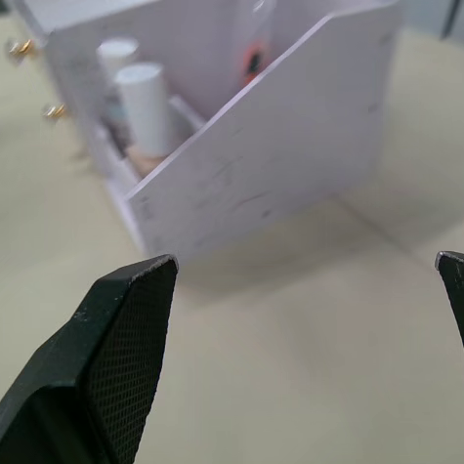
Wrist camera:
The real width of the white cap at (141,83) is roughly 2 cm.
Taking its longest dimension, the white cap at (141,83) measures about 5 cm.
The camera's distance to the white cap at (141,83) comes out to 19 cm.
